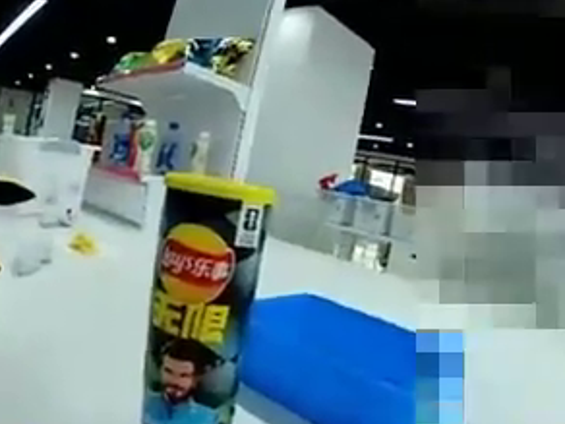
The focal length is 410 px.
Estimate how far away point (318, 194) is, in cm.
320.4
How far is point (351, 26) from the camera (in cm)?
361.2
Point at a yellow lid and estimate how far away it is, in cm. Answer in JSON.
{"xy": [192, 182], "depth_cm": 21.1}
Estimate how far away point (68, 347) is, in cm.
40.3
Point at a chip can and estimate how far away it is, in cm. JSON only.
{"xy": [213, 221], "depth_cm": 21.3}
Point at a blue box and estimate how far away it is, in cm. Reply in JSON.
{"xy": [335, 363], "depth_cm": 34.8}
